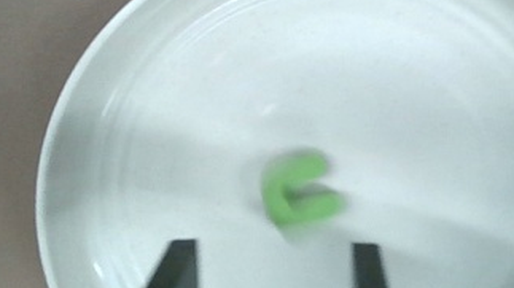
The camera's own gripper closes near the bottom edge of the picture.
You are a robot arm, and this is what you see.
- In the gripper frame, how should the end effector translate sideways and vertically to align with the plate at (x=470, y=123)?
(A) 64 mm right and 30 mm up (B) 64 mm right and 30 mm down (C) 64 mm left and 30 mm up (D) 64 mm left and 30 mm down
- A
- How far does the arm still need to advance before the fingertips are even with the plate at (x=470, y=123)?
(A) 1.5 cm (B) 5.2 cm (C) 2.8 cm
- B
